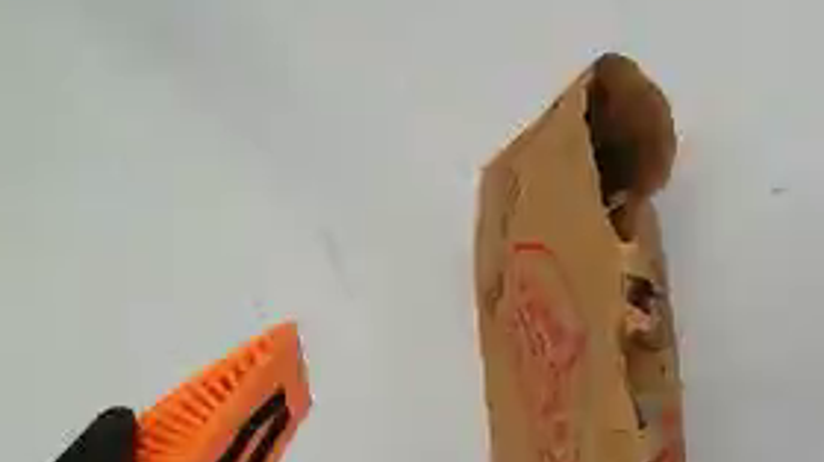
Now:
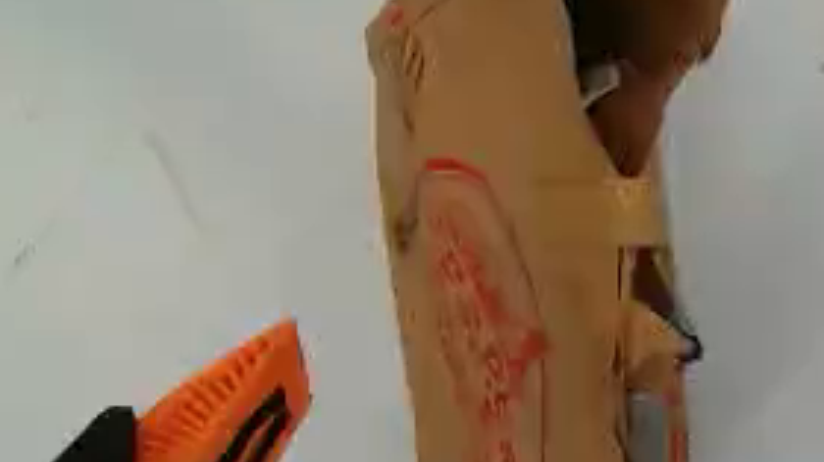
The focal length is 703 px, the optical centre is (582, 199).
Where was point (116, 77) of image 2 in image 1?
[305, 200]
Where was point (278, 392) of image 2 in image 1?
on the gripper
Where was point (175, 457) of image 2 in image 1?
on the gripper
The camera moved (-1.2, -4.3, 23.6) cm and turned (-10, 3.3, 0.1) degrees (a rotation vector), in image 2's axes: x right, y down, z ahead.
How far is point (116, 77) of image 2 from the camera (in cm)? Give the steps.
Same point in image 1: (305, 200)
Lens distortion: small
With the camera's turn undone = (305, 200) rotated by (10, -3.3, -0.1) degrees = (252, 75)
Shift in x = 252 - 116 = 136 px
Pixels from centre = 252 - 582 = -330 px
Depth = (focal length * move right - pixels from centre * move ahead) / shift = (703 * (-1.2) - (-330) * 23.6) / 136 = (-843.6 - (-7788)) / 136 = 6944.4 / 136 = 51.1 cm
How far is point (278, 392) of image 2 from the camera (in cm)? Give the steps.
Same point in image 1: it moves with the camera, so can't triangulate
Depth ≈ 16.6 cm
